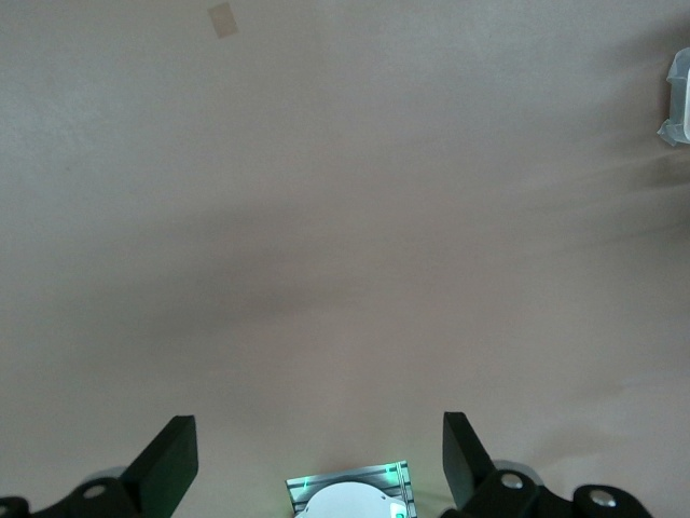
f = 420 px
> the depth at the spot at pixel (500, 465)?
around 652 millimetres
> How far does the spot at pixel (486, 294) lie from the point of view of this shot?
around 555 millimetres
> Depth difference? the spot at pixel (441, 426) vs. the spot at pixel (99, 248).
around 105 millimetres
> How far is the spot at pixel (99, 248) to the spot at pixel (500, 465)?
around 660 millimetres
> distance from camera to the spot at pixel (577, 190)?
around 511 millimetres
